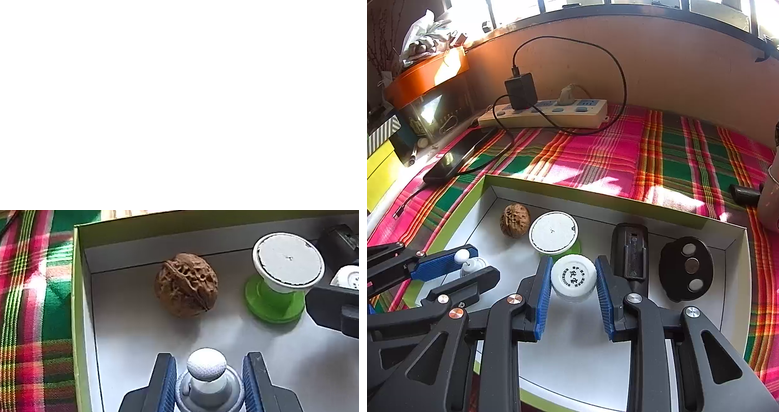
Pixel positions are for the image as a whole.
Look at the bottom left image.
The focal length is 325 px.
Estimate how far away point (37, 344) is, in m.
0.142
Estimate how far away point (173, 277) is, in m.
0.144
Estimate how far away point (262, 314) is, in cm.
15.6
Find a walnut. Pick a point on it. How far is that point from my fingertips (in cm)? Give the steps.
Where the fingertips would meet: pixel (207, 364), depth ~ 13.1 cm
Walnut: pixel (187, 284), depth ~ 14.2 cm
Ahead = object depth - fingertip depth = 14.2 - 13.1 = 1.1 cm
Right of the fingertips ~ -0.9 cm
Down from the fingertips ~ -3.3 cm
Distance = sqrt(ahead**2 + right**2 + down**2) = sqrt(1.1**2 + (-0.9)**2 + (-3.3)**2) = 3.6 cm
